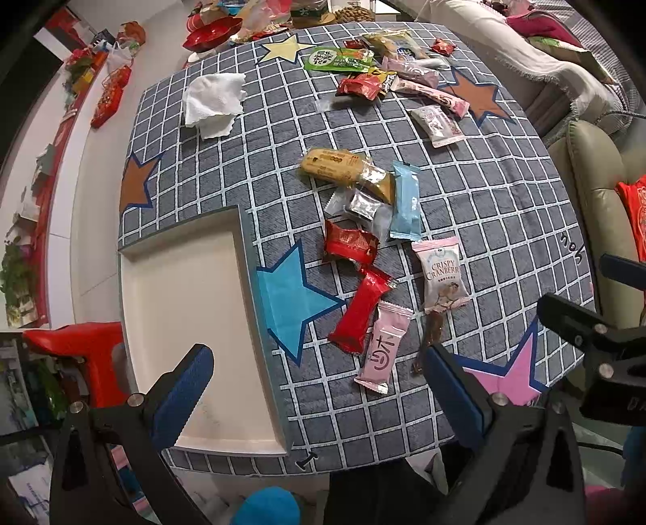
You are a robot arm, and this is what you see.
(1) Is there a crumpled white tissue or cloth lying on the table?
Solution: Yes, a crumpled white tissue or cloth is lying on the table.
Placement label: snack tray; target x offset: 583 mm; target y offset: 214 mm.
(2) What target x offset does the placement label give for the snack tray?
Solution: 583 mm.
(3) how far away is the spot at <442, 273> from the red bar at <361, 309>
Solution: 10.0 cm
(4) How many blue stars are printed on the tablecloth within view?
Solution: One blue star.
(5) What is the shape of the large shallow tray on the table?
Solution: Rectangular.
